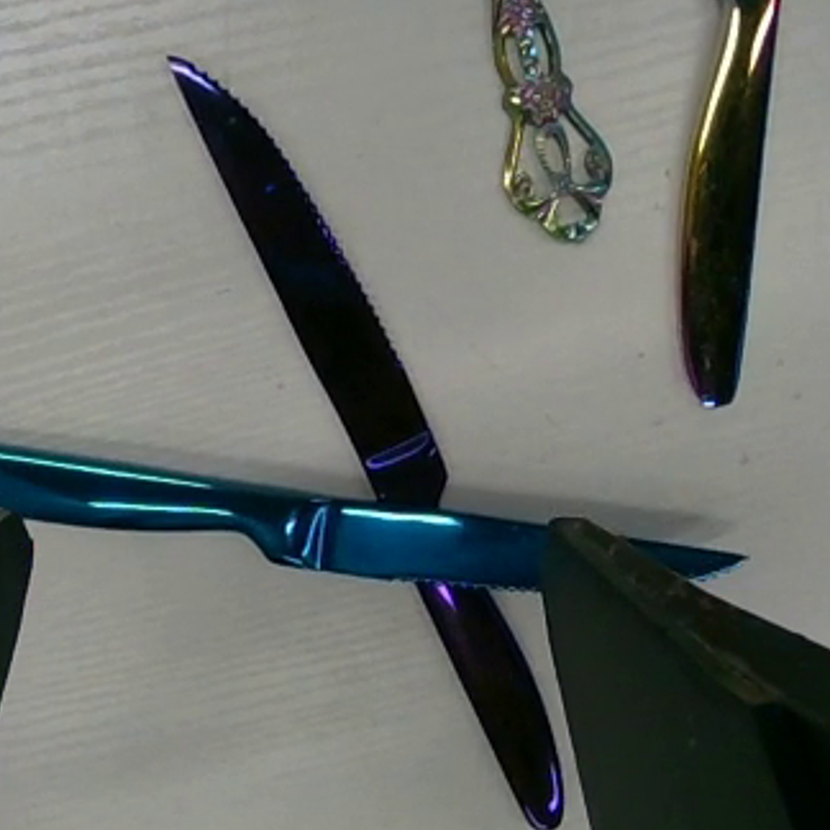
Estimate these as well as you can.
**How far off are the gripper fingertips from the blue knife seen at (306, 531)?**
About 3.8 inches

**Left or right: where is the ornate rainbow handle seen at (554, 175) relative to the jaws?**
Right

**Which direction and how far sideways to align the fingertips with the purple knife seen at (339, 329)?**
Right: 0.4 inches

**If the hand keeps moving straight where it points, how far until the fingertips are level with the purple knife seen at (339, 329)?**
About 3.4 inches

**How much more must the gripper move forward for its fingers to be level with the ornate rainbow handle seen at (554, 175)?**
About 4.4 inches

